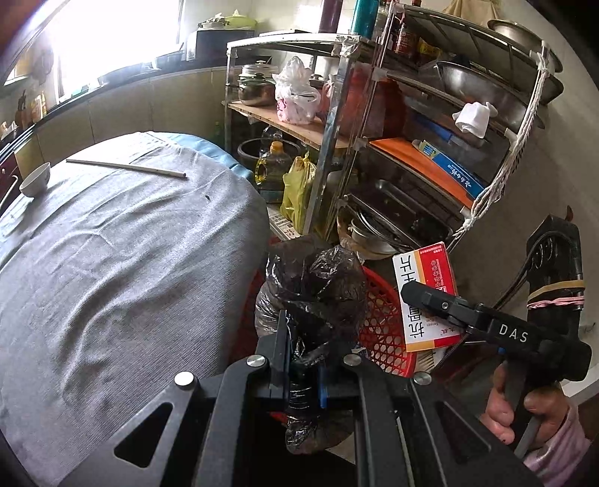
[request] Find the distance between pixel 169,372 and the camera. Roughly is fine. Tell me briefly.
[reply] 155 mm or so.
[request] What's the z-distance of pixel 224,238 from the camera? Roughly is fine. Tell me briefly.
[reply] 251 mm.
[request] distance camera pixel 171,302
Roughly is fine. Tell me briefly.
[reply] Depth: 195 mm.
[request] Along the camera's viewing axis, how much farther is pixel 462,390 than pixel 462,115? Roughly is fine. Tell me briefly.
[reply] Approximately 375 mm.
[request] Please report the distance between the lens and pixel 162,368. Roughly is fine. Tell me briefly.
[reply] Roughly 156 mm from the viewpoint.
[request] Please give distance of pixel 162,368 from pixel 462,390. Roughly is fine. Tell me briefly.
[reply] They're about 1016 mm apart.
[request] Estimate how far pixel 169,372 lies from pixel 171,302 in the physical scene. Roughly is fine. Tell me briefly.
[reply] Just about 69 mm.
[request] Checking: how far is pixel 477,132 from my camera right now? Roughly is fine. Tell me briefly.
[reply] It's 239 mm away.
